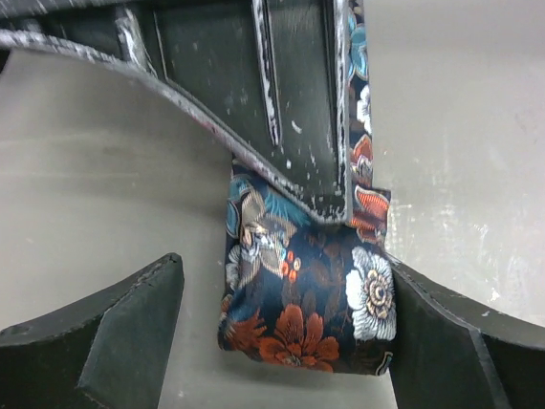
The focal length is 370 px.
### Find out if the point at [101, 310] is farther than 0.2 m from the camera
no

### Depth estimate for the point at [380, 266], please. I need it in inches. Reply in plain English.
From the lens, the point at [380, 266] is about 4.4 in away.

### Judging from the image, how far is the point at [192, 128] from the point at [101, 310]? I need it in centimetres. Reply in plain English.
The point at [101, 310] lies at a distance from the point at [192, 128] of about 11.1 cm.

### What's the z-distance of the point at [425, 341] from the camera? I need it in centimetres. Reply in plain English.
Seen from the camera, the point at [425, 341] lies at a depth of 9.2 cm.

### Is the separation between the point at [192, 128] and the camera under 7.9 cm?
no

